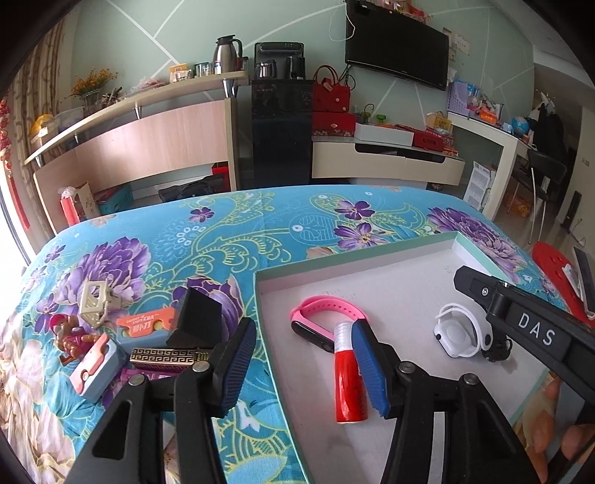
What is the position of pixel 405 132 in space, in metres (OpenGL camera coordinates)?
(0.698, 0.879, -1.251)

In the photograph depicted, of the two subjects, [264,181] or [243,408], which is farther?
[264,181]

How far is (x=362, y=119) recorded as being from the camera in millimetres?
1387

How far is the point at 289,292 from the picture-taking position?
0.231 meters

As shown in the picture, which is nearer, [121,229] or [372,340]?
[372,340]

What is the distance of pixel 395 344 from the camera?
0.183 m

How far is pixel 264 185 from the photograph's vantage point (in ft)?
4.092

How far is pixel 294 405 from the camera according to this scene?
0.146m

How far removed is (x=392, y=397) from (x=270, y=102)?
1.239m

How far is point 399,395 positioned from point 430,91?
220.7cm

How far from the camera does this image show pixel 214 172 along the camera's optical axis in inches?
52.02

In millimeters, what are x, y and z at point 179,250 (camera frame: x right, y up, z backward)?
(-164, 16, -274)

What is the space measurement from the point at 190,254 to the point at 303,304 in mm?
168

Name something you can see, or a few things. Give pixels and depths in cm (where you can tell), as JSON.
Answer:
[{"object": "pink watch band", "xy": [329, 305]}, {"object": "white smartwatch", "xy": [456, 335], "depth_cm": 17.6}, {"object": "white cap", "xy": [343, 337], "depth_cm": 15.7}, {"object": "orange card", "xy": [147, 324], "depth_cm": 17.1}, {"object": "black wedge", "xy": [199, 320], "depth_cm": 16.8}, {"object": "gold-patterned box", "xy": [164, 356], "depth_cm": 15.2}]

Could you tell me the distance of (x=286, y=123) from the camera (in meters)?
1.037

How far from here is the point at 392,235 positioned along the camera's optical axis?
316 millimetres

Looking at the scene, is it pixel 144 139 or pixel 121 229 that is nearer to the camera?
pixel 121 229

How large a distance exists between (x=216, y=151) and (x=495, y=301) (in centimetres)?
145.4
